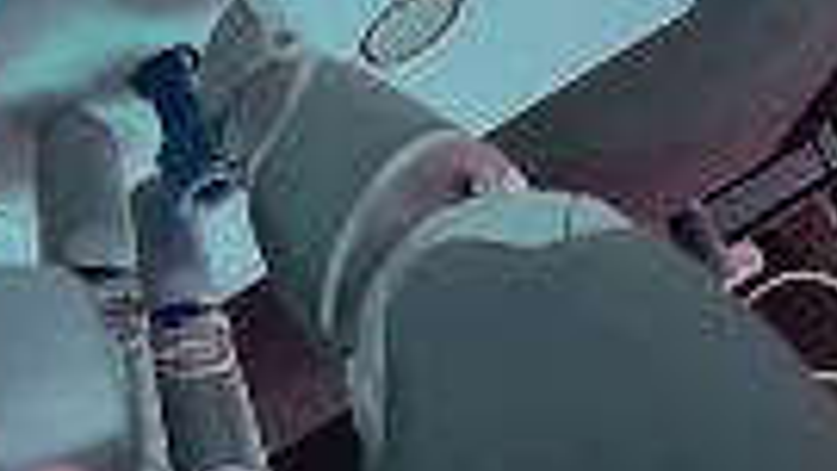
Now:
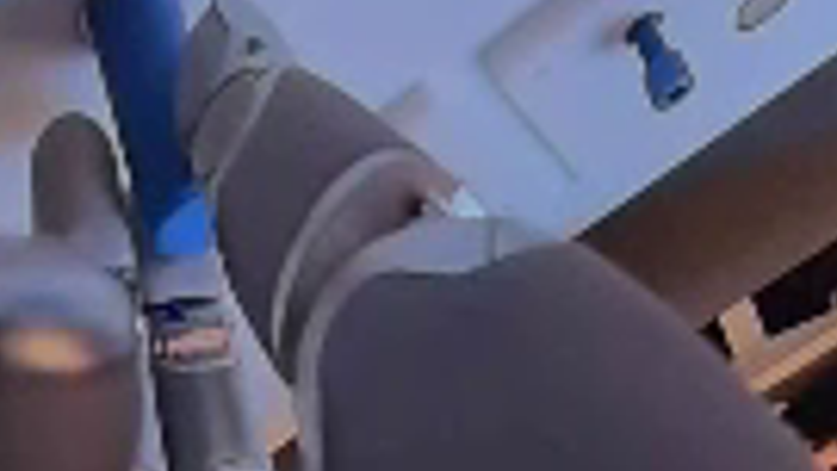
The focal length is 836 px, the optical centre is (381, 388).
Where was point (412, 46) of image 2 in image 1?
out of view
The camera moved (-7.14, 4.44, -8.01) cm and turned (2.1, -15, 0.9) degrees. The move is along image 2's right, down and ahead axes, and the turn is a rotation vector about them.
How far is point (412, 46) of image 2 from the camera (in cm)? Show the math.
Same point in image 1: out of view, so can't triangulate
Depth by eye ≈ 19.5 cm
